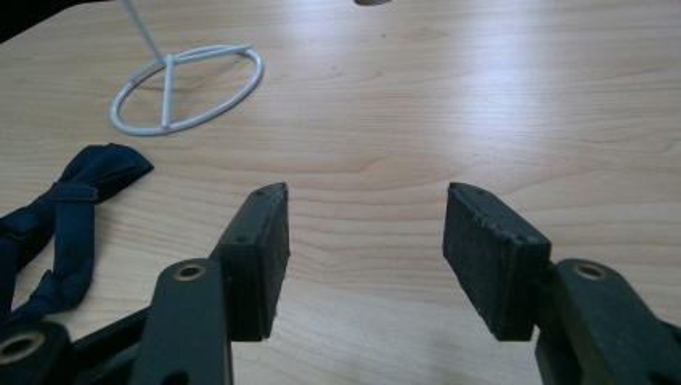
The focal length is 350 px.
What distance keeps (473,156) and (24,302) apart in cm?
25.2

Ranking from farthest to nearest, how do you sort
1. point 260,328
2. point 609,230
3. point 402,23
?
1. point 402,23
2. point 609,230
3. point 260,328

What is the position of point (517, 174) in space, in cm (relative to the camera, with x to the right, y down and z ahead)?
(9.3, -0.9, 18.2)

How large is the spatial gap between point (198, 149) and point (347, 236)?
13.5 centimetres

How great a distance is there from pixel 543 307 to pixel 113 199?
0.799ft

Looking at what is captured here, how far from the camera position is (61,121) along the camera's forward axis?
1.018 ft

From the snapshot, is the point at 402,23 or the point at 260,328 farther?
the point at 402,23

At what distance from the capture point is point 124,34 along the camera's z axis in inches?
17.46

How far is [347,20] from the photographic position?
1.152 feet

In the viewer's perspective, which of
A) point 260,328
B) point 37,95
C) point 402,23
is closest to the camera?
point 260,328

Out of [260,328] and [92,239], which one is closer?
[260,328]

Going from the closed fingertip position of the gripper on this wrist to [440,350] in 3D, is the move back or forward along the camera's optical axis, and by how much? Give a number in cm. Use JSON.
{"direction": "forward", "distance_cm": 1.9}

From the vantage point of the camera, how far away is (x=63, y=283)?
17.4 centimetres

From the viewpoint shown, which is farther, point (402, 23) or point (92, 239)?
point (402, 23)

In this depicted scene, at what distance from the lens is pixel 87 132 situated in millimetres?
288

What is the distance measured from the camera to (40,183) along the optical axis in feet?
0.820

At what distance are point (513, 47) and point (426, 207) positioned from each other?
6.75 inches

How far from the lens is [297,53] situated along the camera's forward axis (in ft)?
1.044

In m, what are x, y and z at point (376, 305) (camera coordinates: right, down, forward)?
(0.016, 0.048, 0.147)

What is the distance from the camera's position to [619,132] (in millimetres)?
189

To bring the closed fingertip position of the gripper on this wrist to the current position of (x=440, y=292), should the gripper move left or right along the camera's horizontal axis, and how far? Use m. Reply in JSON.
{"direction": "right", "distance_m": 0.034}

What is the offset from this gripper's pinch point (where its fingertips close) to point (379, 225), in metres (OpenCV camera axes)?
(0.011, 0.010, 0.062)

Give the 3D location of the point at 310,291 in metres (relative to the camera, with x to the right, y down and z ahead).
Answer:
(-0.013, 0.045, 0.157)

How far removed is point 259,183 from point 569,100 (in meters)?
0.196

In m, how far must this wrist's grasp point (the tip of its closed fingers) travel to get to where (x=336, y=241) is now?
0.064

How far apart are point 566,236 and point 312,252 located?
0.116 m

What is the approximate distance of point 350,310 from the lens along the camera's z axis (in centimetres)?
14.8
